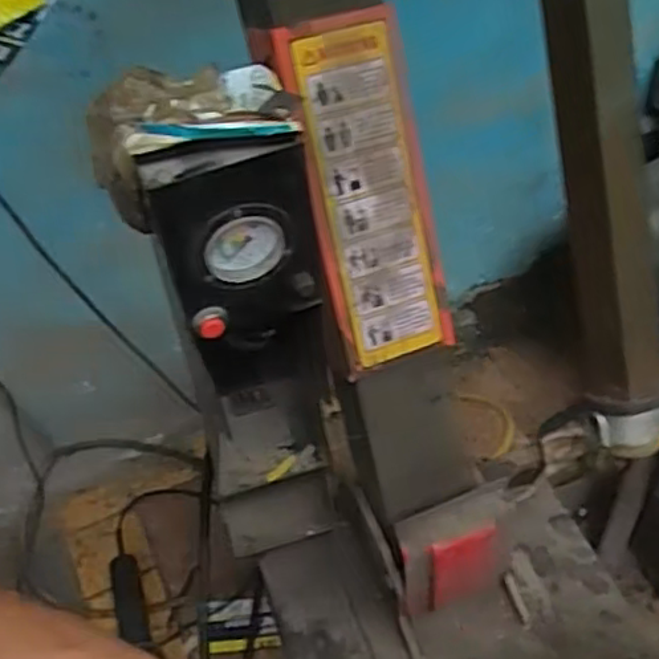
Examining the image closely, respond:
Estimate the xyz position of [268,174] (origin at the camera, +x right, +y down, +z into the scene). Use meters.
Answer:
(-0.043, -0.110, 0.544)

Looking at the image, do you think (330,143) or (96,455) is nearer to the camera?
(330,143)

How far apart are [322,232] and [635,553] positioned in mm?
744

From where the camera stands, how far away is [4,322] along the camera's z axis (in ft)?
3.98

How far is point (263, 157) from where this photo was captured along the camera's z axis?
0.53m

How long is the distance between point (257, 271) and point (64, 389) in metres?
0.94

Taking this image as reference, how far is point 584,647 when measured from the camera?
0.95m

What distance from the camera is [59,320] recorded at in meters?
1.19

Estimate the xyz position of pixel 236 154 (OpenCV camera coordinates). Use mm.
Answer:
(-64, -122, 537)

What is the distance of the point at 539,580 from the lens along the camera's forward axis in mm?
997

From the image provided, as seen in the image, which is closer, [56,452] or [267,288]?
[267,288]

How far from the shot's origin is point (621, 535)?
44.40 inches

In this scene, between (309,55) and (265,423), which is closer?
(309,55)

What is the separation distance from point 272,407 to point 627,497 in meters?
0.54

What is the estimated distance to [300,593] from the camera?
3.393 ft

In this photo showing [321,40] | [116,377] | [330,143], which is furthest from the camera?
[116,377]

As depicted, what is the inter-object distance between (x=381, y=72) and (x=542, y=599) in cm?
68.5

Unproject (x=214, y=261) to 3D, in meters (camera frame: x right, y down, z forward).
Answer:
(-0.087, -0.052, 0.591)

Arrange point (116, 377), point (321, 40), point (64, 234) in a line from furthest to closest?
point (116, 377) > point (64, 234) > point (321, 40)

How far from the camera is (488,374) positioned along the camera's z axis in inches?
70.81

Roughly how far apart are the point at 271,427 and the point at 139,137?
446mm

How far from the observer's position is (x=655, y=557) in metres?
1.11

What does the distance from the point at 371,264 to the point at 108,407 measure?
89.4cm
